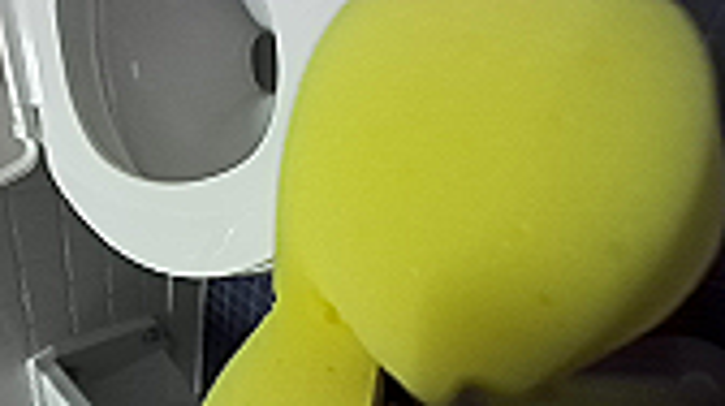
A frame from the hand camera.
Q: In terms of distance to the camera, which is greater: the point at (127, 192) or the point at (92, 274)?
A: the point at (92, 274)
Q: For this image, determine the depth of the point at (101, 149). Report lengths in centimeters.
A: 39.4 cm
Q: I need to know if the point at (28, 356) is closer than 200 cm to the camera.
A: yes
Q: camera to the point at (243, 291) longer than camera to the point at (45, 114)?
A: yes
Q: Give the depth of the point at (84, 174) relative to the camera. Report lengths in centimeters.
A: 40.1 cm
